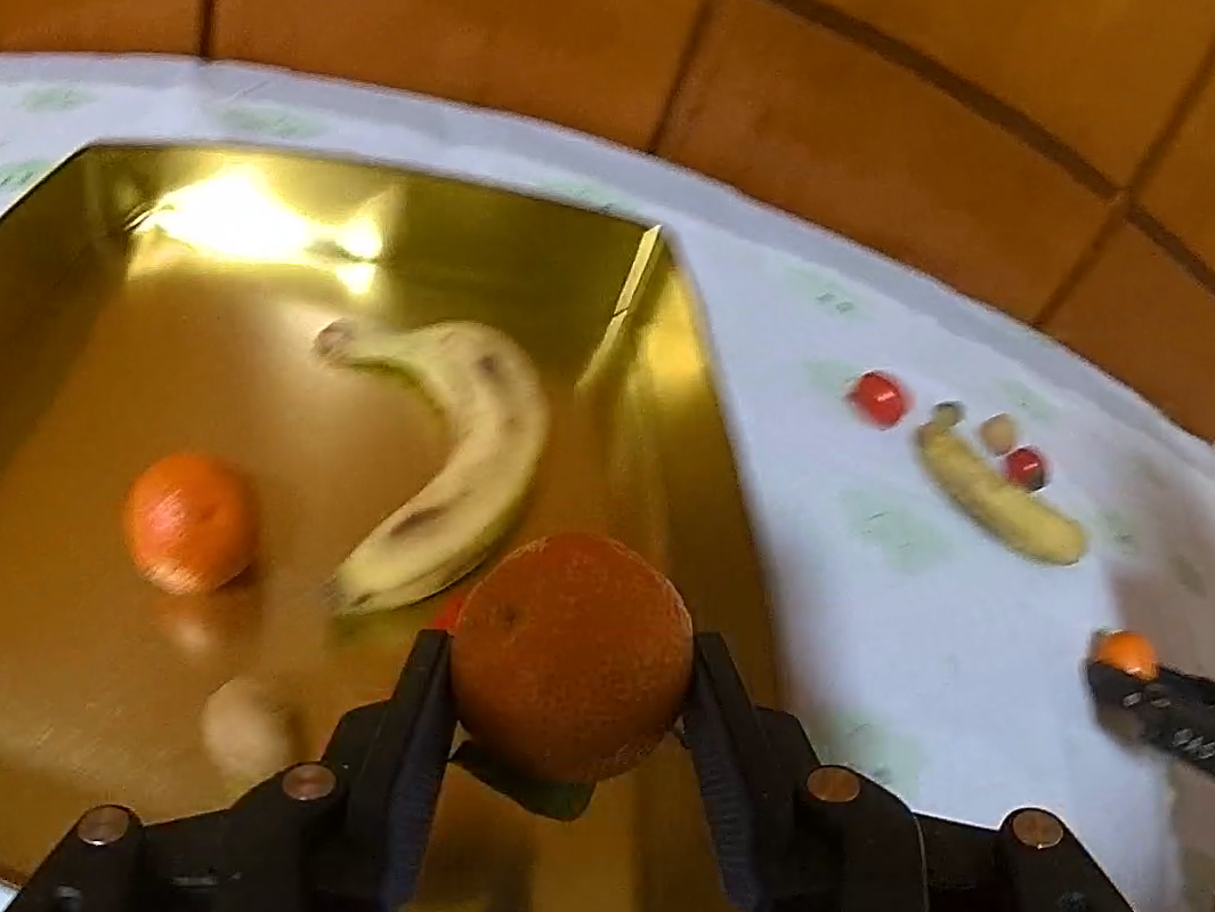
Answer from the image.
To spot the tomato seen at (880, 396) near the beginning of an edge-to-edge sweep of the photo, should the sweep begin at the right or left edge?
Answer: right
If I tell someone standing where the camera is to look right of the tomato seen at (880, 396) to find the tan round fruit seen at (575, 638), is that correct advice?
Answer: no
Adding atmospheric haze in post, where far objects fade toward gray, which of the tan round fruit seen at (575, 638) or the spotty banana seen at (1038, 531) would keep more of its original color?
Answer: the tan round fruit
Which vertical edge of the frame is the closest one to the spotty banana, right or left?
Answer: right
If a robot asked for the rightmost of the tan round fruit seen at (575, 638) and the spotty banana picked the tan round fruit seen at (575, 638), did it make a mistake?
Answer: yes
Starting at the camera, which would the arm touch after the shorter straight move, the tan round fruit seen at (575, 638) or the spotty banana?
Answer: the tan round fruit
